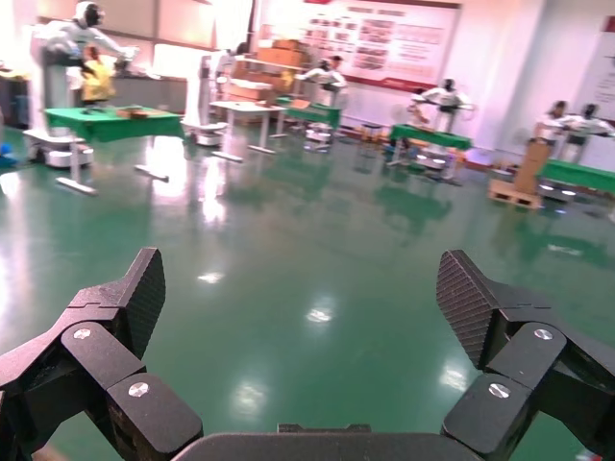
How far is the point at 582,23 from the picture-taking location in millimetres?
7133

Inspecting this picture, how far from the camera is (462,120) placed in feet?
26.60

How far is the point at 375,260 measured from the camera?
331.1cm

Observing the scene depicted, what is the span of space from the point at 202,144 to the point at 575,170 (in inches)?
207.94

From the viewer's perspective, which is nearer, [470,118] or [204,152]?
[204,152]

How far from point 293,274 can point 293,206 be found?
142.8 centimetres

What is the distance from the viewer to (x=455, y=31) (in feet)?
25.93

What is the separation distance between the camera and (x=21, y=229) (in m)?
2.76

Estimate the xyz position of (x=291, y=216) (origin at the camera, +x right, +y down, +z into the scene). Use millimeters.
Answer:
(-156, -129, 3903)

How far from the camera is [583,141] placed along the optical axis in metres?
6.73

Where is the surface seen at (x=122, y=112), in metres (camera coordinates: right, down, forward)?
(-1.610, -1.025, 3.525)

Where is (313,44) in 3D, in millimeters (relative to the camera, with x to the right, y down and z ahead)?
(113, -3955, 8973)

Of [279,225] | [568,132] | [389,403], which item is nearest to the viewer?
[389,403]

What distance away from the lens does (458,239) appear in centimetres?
411.5

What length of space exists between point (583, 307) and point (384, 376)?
2119 mm

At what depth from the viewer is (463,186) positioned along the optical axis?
20.547 ft

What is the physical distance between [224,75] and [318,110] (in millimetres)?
2073

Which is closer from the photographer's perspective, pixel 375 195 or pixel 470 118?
pixel 375 195

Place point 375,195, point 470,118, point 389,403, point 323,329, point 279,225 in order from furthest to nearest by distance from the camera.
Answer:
point 470,118 > point 375,195 > point 279,225 > point 323,329 > point 389,403

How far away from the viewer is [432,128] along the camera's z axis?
7.69 meters

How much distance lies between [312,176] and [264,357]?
12.016 ft

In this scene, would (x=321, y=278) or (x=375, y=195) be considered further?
(x=375, y=195)

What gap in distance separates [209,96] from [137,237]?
3699 mm
